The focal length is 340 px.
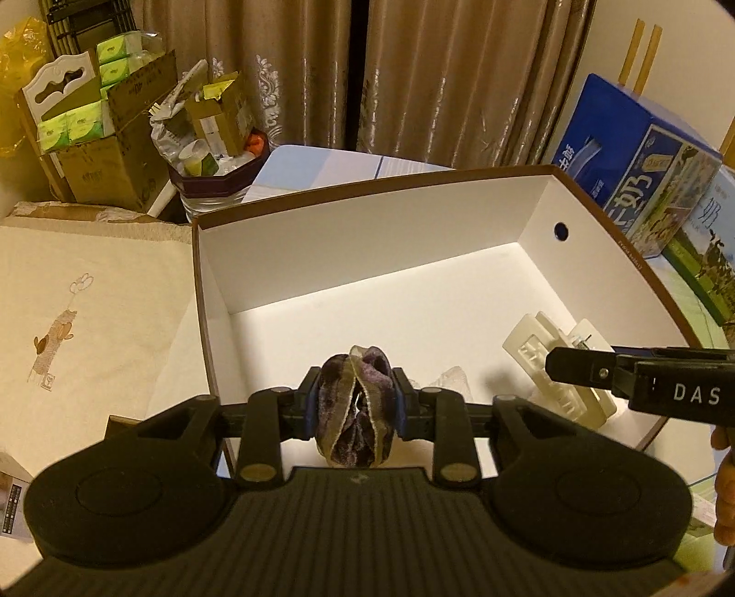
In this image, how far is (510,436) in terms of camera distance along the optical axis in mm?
72

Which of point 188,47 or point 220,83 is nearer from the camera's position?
point 220,83

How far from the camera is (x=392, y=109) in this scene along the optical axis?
1225 mm

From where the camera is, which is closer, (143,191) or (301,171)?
(301,171)

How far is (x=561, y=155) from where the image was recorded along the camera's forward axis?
31.0cm

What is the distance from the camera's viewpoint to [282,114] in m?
1.348

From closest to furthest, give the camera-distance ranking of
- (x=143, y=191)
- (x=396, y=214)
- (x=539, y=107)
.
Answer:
(x=396, y=214) → (x=143, y=191) → (x=539, y=107)

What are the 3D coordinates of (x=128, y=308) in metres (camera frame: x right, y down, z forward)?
(-0.480, 0.035, 0.597)

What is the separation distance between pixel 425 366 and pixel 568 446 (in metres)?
0.222

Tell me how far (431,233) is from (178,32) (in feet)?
4.903

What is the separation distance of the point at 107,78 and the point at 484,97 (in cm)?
137.8

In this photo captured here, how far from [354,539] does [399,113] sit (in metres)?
1.431

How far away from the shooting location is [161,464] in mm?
55

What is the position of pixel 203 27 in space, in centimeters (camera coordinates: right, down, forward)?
(-63.7, -107.7, 97.7)

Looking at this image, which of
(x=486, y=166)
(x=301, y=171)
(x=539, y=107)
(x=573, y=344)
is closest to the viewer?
(x=573, y=344)

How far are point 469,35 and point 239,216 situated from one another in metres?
1.227

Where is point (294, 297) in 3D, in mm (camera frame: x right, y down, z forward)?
(-59, 5, 309)

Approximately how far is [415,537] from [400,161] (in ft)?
1.584

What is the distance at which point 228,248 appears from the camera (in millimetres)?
230

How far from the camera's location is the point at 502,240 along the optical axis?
1.201 feet

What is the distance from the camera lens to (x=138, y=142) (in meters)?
0.728

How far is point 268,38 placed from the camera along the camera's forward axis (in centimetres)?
104.5
